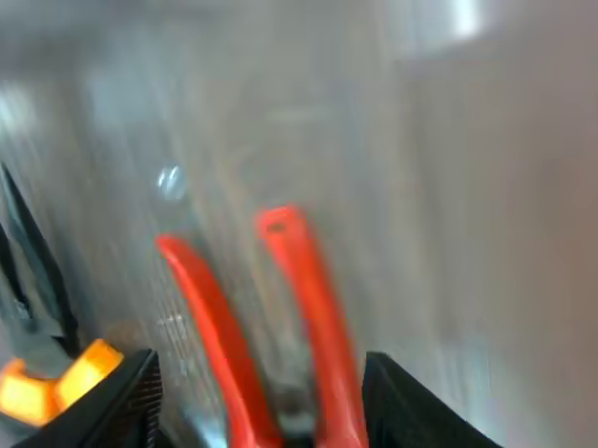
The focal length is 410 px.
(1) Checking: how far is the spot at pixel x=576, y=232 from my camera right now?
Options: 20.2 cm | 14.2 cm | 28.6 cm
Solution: 14.2 cm
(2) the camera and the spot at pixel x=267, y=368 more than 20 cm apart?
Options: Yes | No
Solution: No
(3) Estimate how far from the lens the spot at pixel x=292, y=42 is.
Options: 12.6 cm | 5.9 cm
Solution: 12.6 cm
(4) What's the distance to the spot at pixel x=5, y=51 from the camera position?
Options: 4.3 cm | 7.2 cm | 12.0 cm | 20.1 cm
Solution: 12.0 cm
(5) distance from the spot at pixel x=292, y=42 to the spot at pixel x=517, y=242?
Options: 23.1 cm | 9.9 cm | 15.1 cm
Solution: 9.9 cm
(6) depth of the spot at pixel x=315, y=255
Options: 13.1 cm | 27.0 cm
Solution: 13.1 cm
